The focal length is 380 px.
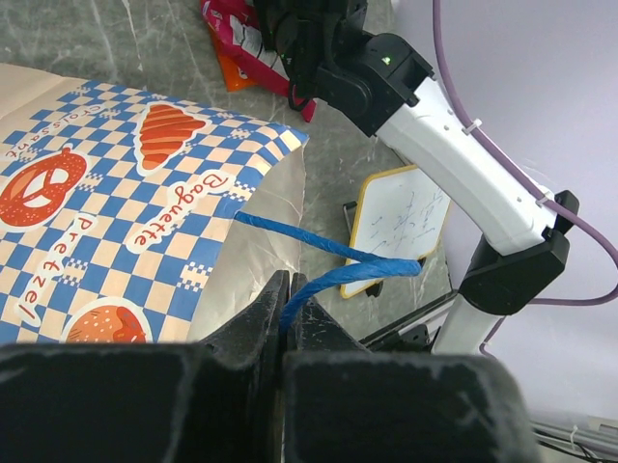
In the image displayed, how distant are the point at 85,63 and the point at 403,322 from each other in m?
0.656

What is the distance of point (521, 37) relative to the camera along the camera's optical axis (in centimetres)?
71.7

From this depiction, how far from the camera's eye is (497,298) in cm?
40.0

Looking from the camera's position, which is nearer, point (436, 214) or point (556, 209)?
point (556, 209)

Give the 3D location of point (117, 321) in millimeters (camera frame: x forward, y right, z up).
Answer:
(156, -79, -36)

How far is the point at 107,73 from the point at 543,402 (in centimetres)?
100.3

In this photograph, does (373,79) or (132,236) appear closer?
(132,236)

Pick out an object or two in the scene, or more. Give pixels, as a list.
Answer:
- blue string handle (340, 276)

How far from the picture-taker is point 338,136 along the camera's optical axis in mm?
688

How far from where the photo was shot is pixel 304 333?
3.35 inches

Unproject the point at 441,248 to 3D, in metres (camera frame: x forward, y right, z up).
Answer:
(0.867, 0.307, -0.033)

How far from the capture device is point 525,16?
27.86 inches

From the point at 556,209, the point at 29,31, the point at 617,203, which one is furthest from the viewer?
the point at 617,203

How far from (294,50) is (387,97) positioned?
0.098 meters

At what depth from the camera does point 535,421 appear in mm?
827

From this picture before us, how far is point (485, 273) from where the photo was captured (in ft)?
1.260

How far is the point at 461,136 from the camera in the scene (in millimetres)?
333

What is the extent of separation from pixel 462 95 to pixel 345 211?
408mm
